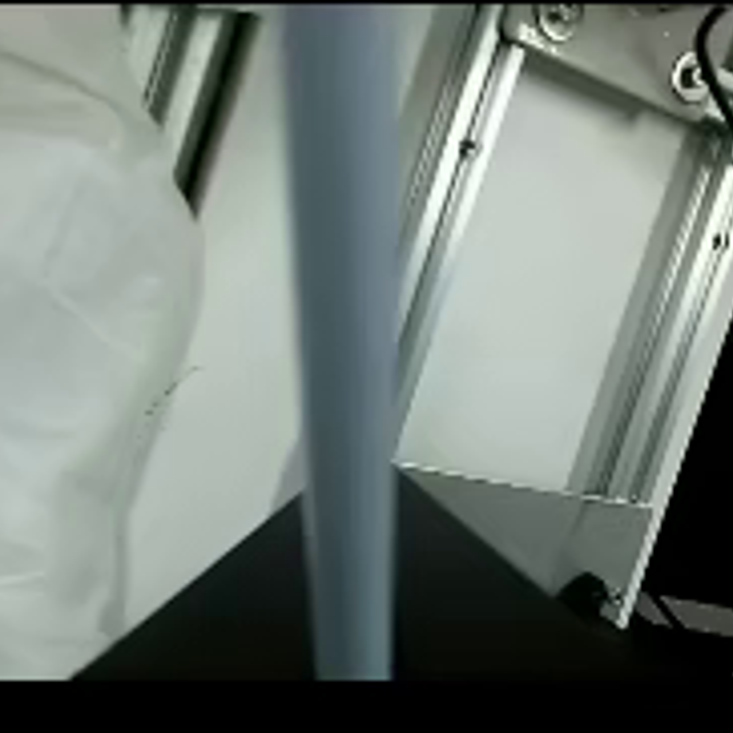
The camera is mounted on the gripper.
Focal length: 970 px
distance camera to the spot at pixel column 517, row 376: 40 centimetres.
sensor-to-spot at pixel column 477, row 469 distance: 40 centimetres.
estimated depth of the spot at pixel column 614, row 553: 43 centimetres.
